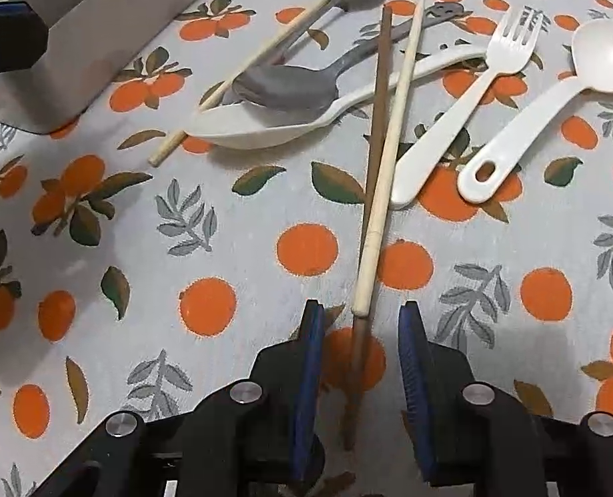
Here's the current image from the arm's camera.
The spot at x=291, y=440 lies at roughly 7.4 centimeters from the camera.
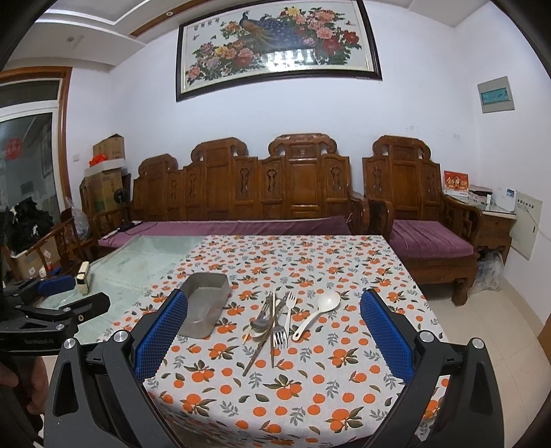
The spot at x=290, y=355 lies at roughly 37.3 centimeters from the camera.
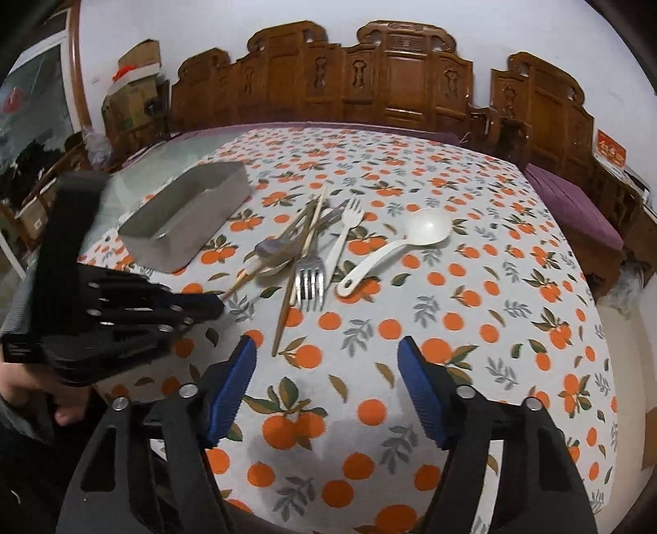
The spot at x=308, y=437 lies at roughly 15.0 centimeters from the camera.
